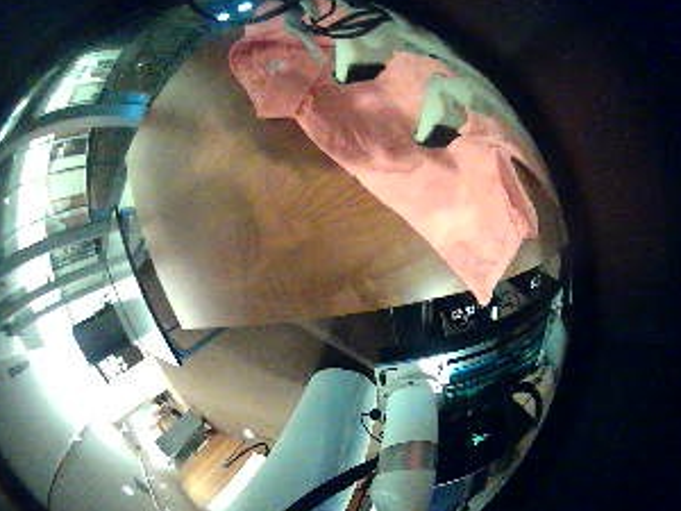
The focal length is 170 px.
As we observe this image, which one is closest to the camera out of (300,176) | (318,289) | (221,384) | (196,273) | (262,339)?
(300,176)

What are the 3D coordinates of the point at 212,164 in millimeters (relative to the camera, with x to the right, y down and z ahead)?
(-173, -150, 195)

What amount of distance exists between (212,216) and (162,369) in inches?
245.90

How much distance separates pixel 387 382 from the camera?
0.875 feet

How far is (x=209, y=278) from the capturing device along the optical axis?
0.238 m

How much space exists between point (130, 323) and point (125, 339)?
11.198ft

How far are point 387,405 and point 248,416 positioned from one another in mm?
3088

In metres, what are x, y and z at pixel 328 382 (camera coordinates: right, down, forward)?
(-0.017, 0.773, 0.892)

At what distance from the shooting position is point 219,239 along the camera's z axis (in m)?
0.219

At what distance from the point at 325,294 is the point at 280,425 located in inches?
109.15

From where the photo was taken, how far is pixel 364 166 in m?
0.166

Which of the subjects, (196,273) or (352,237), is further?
(196,273)

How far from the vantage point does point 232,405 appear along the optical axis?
1.697 m

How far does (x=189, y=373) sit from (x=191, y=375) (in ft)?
0.226

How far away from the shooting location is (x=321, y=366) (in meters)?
1.162

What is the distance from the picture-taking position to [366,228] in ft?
0.622

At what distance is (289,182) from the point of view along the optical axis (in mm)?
190

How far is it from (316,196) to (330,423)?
38.10 inches

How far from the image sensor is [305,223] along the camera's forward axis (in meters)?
0.197

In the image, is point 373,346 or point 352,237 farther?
point 373,346

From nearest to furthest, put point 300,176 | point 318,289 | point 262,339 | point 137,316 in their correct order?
point 300,176
point 318,289
point 137,316
point 262,339

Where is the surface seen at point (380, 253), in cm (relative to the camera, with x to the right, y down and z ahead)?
(4.3, -0.3, 19.2)
